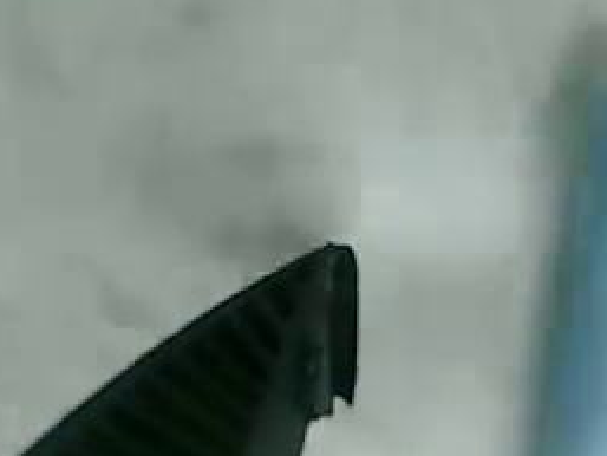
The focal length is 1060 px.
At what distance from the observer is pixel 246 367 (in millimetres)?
113

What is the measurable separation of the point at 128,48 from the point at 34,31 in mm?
10

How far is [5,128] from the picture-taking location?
0.417ft

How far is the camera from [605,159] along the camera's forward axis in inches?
4.78

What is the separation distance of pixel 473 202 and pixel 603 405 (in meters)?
0.030

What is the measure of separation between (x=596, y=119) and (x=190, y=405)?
2.22 inches

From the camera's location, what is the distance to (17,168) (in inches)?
5.09

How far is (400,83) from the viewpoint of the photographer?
0.122 m

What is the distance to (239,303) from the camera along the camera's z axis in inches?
4.71

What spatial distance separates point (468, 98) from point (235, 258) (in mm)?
35

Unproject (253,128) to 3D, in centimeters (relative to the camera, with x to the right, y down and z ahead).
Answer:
(-0.6, -1.2, 12.4)

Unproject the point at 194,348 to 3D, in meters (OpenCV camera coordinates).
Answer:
(-0.011, 0.013, 0.116)

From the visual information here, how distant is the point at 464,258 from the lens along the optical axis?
5.15 inches

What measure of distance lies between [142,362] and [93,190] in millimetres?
25

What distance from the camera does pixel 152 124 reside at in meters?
0.125

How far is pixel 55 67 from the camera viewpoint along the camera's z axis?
124 millimetres

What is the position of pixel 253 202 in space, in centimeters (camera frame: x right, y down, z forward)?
(-0.6, -0.3, 12.9)
